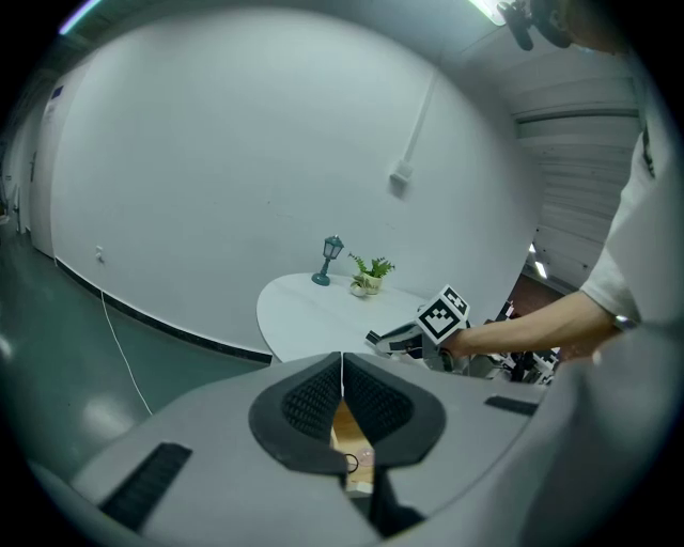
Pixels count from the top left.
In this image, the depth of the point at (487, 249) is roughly 41.3 inches.
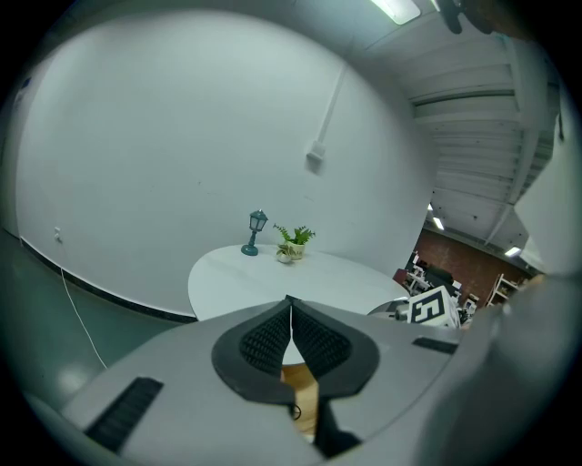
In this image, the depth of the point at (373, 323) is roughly 2.6 inches.
